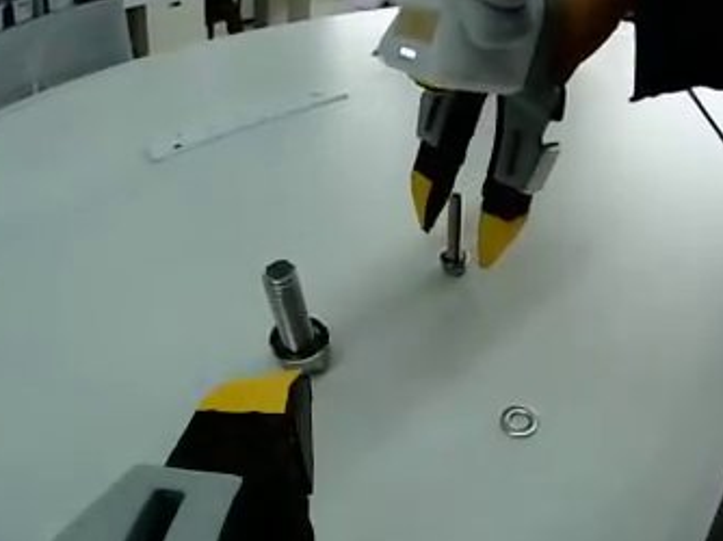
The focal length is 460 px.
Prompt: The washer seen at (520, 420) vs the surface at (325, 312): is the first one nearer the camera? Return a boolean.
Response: True

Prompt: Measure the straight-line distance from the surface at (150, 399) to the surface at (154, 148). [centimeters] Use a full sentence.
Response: The surface at (150, 399) and the surface at (154, 148) are 35.5 cm apart.

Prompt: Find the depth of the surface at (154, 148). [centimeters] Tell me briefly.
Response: The surface at (154, 148) sits 50.4 cm from the camera.

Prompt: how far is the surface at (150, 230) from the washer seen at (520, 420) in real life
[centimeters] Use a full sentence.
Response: The distance separating the washer seen at (520, 420) and the surface at (150, 230) is roughly 32.6 cm.

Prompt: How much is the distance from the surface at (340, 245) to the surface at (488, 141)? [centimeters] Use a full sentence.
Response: A straight line from the surface at (340, 245) to the surface at (488, 141) would be 24.2 cm long.

